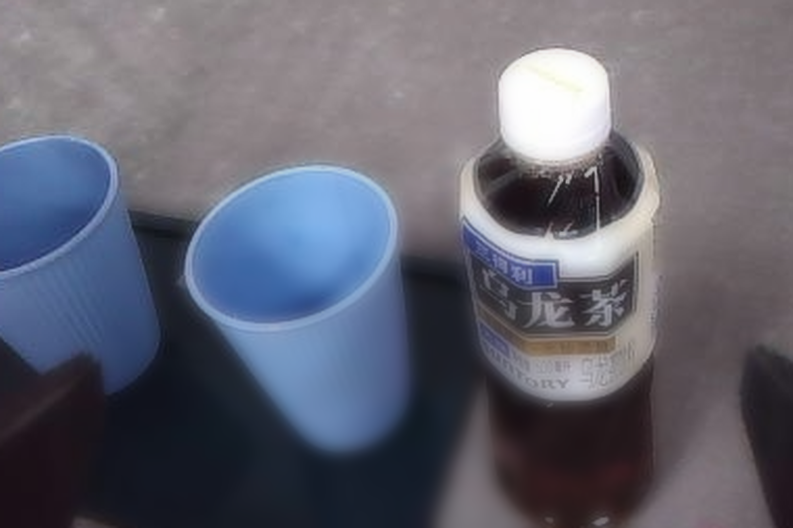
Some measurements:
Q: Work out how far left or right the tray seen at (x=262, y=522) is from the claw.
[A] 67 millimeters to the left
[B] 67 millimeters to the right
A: A
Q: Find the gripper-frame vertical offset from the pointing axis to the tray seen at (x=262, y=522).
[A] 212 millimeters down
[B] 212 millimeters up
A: A
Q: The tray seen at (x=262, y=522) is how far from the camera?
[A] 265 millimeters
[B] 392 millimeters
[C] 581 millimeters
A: B
